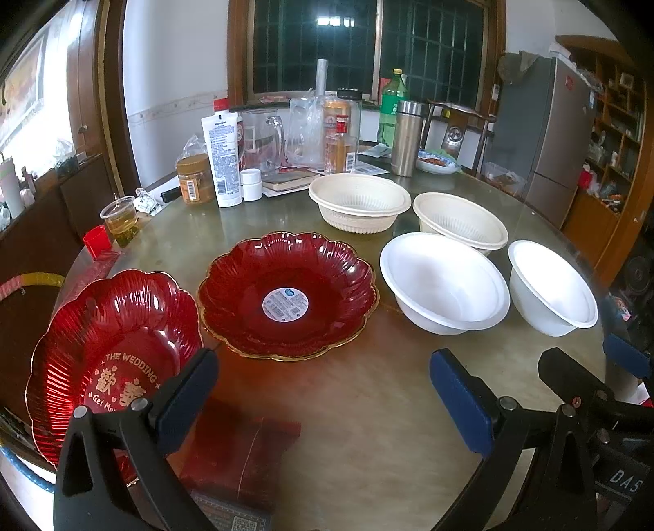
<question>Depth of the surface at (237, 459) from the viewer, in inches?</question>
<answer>It's about 5 in away.</answer>
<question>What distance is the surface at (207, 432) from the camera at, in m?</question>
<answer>The depth is 0.15 m.</answer>
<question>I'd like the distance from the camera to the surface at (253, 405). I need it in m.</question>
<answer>Around 0.19 m.</answer>
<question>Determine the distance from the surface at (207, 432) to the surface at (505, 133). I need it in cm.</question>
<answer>They're about 201 cm apart.</answer>
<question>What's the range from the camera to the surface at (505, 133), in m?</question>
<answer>Around 1.18 m.</answer>
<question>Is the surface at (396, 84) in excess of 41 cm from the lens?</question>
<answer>Yes.</answer>
